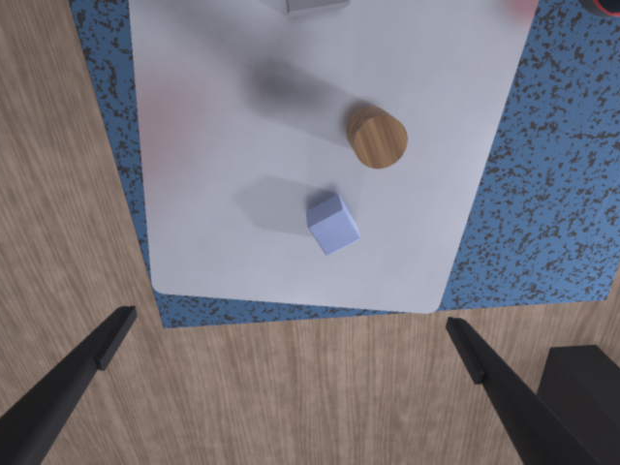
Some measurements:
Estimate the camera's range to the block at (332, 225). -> 0.348 m
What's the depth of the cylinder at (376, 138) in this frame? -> 0.305 m
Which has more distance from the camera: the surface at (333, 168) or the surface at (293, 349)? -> the surface at (293, 349)
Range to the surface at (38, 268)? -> 1.156 m
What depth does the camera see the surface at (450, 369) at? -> 1.416 m
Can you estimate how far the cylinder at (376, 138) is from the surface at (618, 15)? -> 0.199 m
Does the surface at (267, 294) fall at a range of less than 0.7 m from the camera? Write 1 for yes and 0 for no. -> 1
